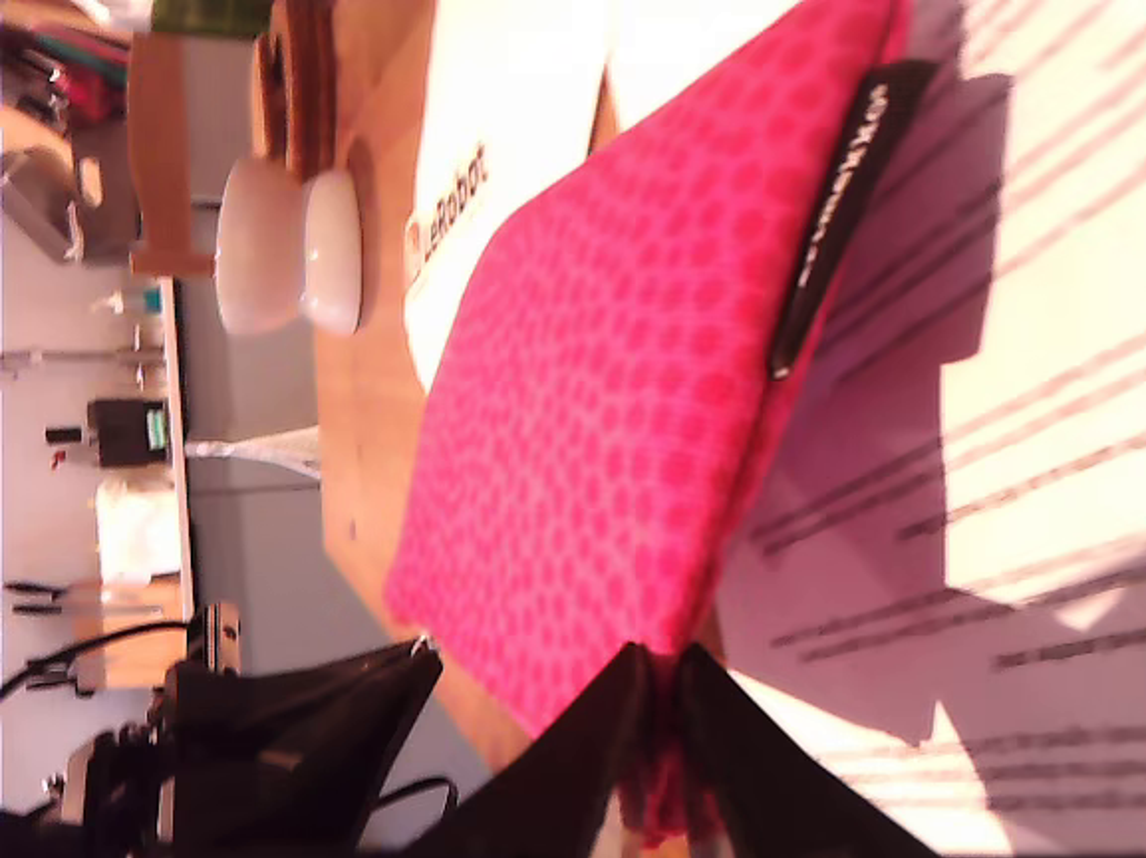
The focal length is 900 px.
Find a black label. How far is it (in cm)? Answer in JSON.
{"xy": [839, 209], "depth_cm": 12.8}
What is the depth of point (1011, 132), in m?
0.141
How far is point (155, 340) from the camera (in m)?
2.747
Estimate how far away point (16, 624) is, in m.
2.661
